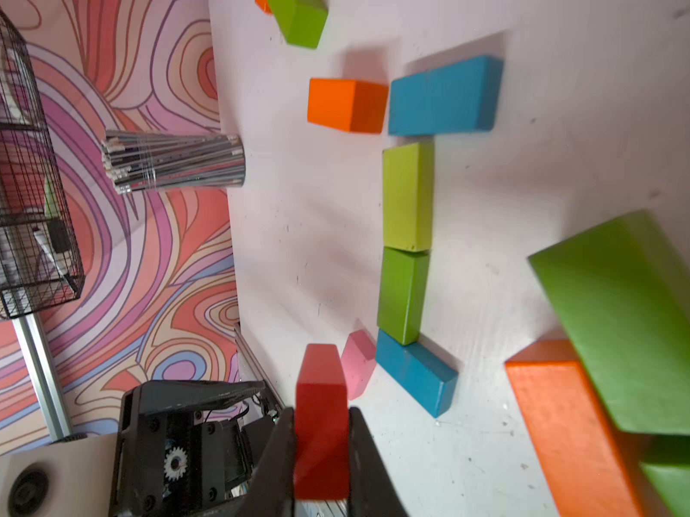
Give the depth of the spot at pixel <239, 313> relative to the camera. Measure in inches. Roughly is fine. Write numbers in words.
Twenty-nine inches.
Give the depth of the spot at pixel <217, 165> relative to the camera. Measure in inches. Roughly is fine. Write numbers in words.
Eighteen inches.
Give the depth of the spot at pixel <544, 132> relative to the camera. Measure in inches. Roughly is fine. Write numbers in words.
Five inches.
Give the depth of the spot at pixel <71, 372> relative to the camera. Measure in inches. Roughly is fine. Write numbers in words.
Twenty-two inches.
